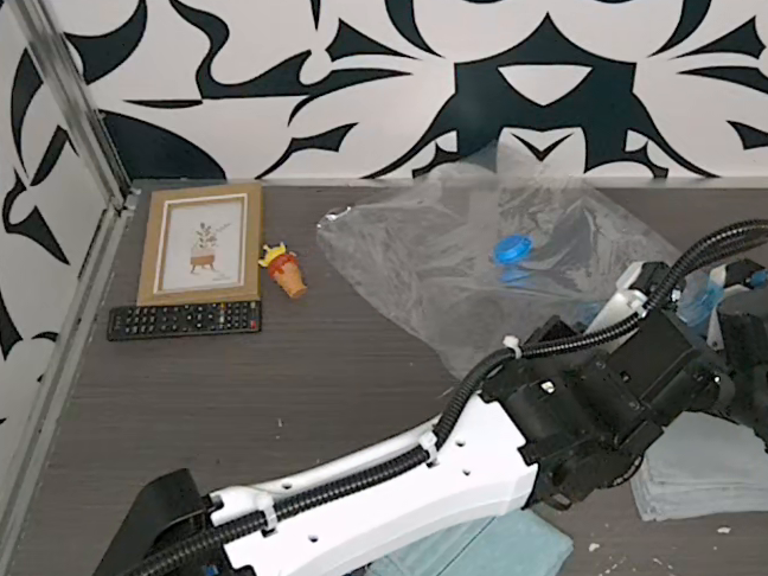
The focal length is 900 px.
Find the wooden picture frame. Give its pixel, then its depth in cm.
(203, 243), 114.5 cm
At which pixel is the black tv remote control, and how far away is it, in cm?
(122, 322), 105.1 cm
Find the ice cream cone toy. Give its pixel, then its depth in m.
(277, 258), 1.103 m
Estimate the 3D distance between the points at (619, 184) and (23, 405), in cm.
81.1
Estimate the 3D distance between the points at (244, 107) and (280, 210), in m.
0.141
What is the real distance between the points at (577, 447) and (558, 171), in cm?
75.4
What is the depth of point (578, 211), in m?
1.019
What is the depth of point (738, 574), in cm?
89.7
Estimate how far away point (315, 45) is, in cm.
109.8
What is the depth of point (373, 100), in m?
1.165
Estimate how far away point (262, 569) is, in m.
0.445
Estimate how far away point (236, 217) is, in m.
1.172
